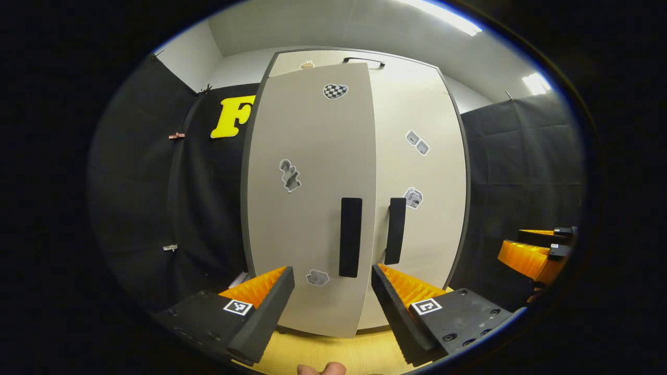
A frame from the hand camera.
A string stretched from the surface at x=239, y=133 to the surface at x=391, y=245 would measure 95.9 centimetres.
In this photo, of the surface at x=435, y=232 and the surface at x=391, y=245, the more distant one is the surface at x=435, y=232.
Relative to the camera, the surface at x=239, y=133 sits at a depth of 79.5 centimetres.
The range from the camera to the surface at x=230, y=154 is 78.0 centimetres.
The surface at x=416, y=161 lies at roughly 29.8 centimetres from the camera.
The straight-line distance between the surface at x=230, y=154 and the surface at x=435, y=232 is 98.3 centimetres.
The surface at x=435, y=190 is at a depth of 30.9 centimetres.
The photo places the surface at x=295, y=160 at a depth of 28.1 centimetres.
